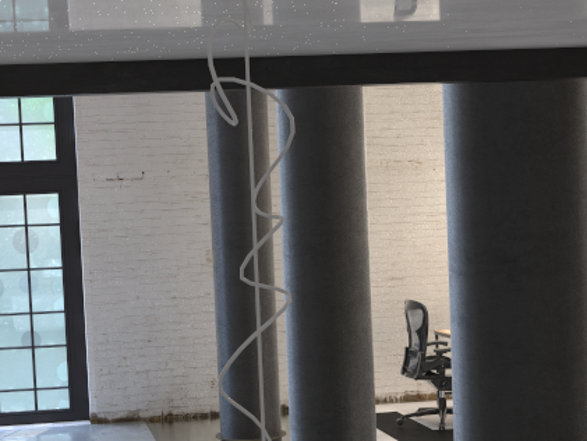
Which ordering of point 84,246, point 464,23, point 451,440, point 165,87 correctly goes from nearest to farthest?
point 464,23 < point 165,87 < point 451,440 < point 84,246

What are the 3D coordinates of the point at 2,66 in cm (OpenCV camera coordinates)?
(-76, -40, 321)

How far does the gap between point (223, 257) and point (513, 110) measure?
247 inches

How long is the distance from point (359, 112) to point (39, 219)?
16.9 ft

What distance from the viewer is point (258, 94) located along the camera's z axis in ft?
34.2

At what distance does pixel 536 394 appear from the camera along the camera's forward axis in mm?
4306

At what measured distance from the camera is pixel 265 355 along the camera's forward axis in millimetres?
10412

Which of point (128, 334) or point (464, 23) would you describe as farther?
point (128, 334)

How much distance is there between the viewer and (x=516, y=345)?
170 inches

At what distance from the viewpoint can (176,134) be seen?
11.7 metres

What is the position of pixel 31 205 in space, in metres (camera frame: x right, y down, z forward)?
(-2.51, -0.14, 11.70)

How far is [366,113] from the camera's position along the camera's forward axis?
39.5 ft

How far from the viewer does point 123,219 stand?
11.6 meters

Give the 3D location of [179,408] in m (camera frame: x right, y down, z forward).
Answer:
(-1.09, 1.79, 11.66)

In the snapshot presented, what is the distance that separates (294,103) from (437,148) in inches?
197

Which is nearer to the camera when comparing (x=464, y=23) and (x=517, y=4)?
(x=517, y=4)

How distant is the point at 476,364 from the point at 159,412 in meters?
7.58

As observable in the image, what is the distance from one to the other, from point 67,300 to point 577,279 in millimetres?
8012

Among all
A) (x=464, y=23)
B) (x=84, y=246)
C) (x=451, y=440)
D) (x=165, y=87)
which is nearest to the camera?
(x=464, y=23)

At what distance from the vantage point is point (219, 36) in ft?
9.70

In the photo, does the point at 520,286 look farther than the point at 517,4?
Yes

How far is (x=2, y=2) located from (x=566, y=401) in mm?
2683

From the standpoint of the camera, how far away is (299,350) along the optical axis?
740cm
